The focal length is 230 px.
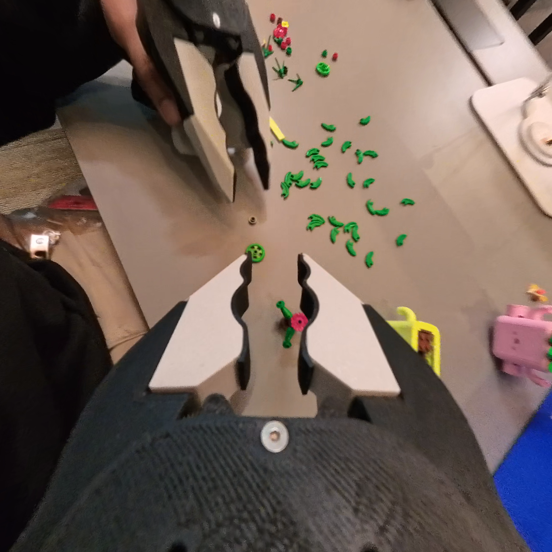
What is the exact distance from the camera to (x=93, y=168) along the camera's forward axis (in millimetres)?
218

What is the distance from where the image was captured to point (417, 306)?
258 mm

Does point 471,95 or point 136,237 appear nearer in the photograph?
point 136,237

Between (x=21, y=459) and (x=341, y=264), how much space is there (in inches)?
10.82

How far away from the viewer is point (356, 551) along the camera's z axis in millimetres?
37

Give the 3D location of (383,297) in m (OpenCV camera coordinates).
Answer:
(0.117, 0.023, 0.252)

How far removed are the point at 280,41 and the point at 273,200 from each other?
0.223 meters

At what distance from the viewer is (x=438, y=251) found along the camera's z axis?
0.282 metres

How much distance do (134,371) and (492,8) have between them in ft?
2.570

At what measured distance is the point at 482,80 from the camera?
0.379m

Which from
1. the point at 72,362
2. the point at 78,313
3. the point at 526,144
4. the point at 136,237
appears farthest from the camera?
the point at 526,144

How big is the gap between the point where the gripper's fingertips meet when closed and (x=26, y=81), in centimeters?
25.3

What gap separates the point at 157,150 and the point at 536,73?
659 millimetres

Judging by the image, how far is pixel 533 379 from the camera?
229mm

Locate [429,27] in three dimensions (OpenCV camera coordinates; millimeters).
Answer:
(251, -406, 379)

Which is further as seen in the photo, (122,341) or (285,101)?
(285,101)

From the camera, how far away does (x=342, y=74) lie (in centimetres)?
31.4

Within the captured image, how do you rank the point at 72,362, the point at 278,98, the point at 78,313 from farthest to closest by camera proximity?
the point at 278,98 > the point at 78,313 > the point at 72,362

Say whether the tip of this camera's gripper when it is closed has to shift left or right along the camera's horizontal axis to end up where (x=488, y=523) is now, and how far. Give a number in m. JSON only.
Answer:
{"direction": "right", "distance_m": 0.038}

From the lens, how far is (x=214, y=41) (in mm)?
169

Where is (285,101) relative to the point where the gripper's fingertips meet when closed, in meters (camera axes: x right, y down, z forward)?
(0.011, -0.199, 0.131)

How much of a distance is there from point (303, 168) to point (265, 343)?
0.199m

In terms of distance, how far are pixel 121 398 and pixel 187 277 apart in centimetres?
16.3

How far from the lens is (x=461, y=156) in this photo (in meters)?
0.328

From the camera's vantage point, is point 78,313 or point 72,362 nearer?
point 72,362

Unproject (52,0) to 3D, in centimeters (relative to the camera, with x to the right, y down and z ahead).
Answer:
(-15.5, -19.1, 16.0)

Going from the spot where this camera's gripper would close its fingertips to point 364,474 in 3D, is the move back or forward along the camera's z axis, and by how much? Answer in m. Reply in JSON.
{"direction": "back", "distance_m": 0.108}
